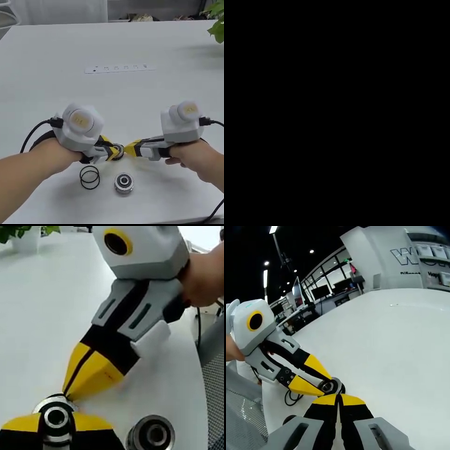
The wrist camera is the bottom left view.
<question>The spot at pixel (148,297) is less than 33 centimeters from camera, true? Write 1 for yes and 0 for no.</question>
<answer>1</answer>
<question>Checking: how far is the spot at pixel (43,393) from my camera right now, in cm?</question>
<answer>about 14.8 centimeters</answer>
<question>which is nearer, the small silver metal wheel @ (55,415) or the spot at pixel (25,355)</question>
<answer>the small silver metal wheel @ (55,415)</answer>
